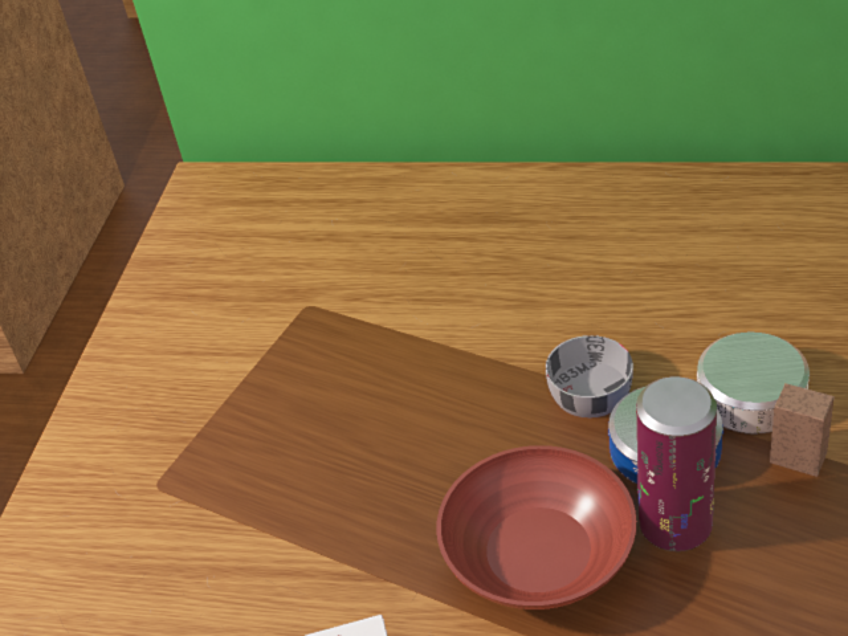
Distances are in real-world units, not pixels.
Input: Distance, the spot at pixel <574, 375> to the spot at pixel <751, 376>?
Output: Around 15 centimeters.
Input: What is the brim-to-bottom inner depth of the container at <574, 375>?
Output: Around 3 centimeters.
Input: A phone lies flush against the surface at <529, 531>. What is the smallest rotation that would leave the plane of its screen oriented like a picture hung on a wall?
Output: Around 90°.
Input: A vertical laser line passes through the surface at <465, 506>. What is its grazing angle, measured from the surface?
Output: Around 42°.
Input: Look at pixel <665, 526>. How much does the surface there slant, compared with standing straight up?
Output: Around 0°.
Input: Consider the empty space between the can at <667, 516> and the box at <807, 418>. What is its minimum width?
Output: Around 7 centimeters.
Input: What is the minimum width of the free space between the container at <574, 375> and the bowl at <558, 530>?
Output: Around 6 centimeters.
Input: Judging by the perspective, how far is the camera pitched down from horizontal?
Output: Around 43°.
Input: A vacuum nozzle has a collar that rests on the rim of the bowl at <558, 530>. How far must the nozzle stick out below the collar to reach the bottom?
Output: Around 3 centimeters.
